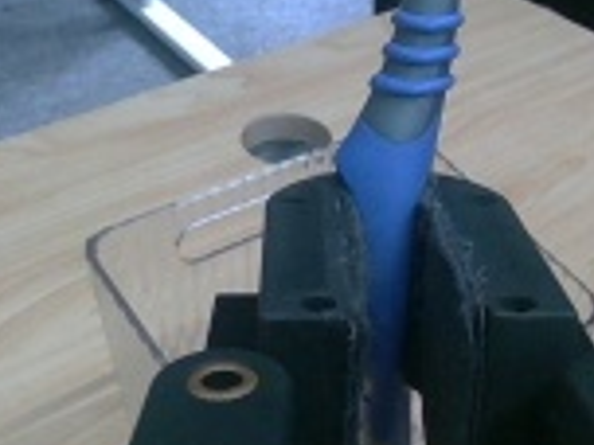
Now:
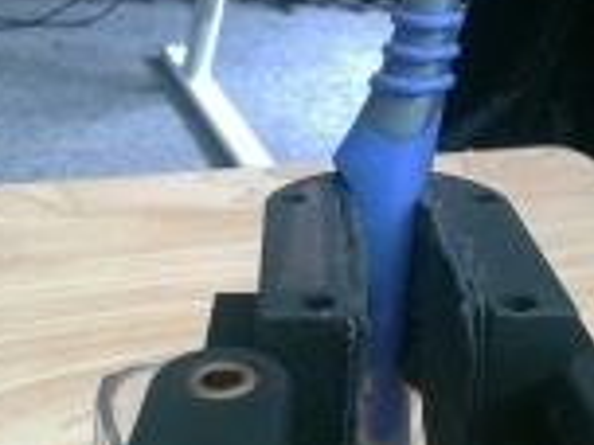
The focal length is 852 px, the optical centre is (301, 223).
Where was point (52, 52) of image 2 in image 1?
[4, 16]
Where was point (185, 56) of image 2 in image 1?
out of view
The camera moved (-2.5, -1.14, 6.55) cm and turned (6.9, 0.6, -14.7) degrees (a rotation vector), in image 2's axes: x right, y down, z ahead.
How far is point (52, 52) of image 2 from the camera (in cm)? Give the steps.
Match in image 1: (4, 16)
Lens distortion: small
Corrected for the turn = (4, 16) rotated by (-6.9, -0.6, 14.7) degrees = (50, 53)
Parallax in x = 50 - 52 = -2 px, too small to triangulate
Depth by eye ≈ 179.1 cm
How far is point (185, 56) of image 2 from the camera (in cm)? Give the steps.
Match in image 1: out of view, so can't triangulate
Depth by eye ≈ 178.9 cm
